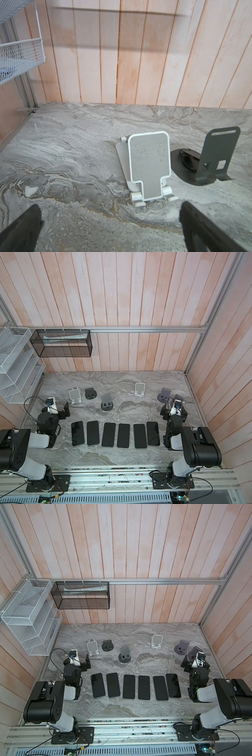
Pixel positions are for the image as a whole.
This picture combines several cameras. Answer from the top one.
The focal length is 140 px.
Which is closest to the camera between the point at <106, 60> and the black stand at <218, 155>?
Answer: The black stand at <218, 155>
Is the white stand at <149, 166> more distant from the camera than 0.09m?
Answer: Yes
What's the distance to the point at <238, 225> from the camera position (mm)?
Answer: 212mm
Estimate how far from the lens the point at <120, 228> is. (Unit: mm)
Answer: 186mm
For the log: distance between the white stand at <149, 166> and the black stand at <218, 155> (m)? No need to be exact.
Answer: 0.11m
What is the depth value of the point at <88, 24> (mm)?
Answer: 375mm
